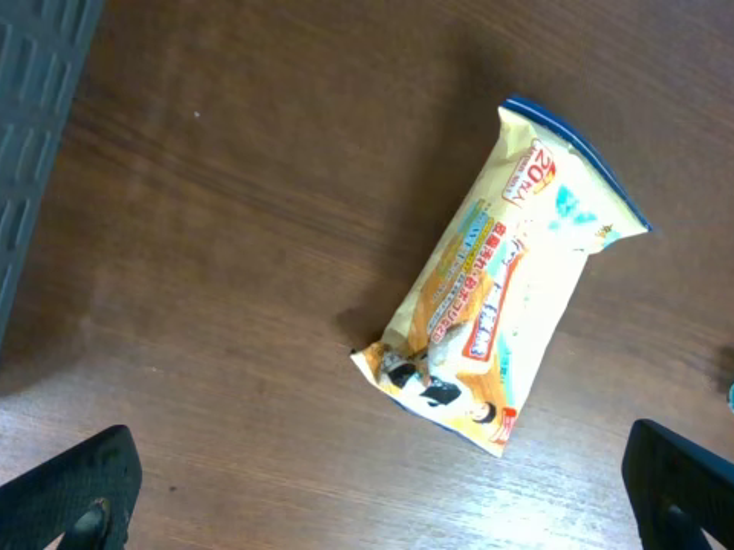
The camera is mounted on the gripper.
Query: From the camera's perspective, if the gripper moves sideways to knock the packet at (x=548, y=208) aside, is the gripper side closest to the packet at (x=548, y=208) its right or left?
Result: right
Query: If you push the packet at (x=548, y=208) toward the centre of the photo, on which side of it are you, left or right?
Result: right
